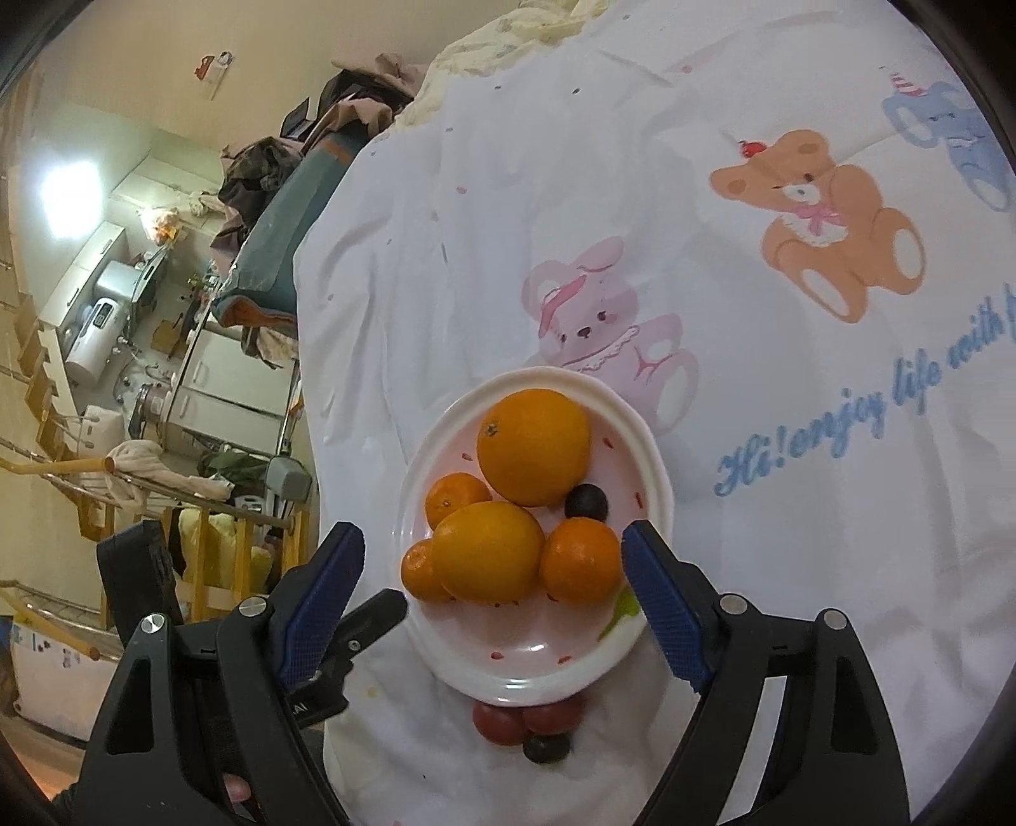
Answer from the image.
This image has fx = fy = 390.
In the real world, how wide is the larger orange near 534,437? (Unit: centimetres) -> 6 centimetres
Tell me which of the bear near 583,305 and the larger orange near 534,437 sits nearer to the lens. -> The larger orange
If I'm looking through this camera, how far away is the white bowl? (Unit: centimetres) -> 19 centimetres
